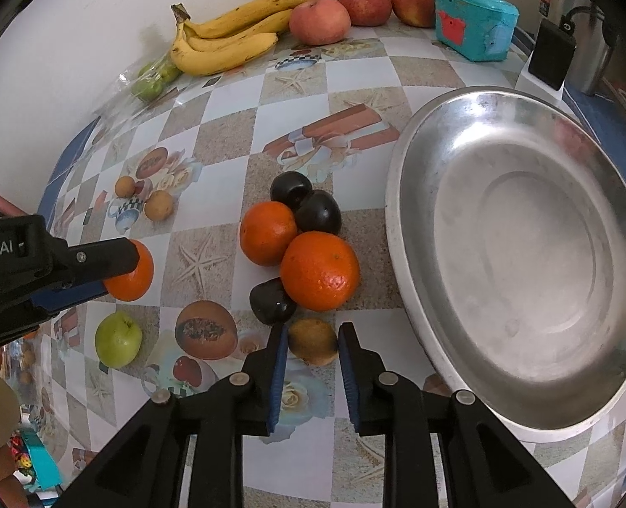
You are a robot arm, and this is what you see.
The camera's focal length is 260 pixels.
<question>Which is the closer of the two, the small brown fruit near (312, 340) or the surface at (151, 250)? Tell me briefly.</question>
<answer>The small brown fruit near (312, 340), it seems.</answer>
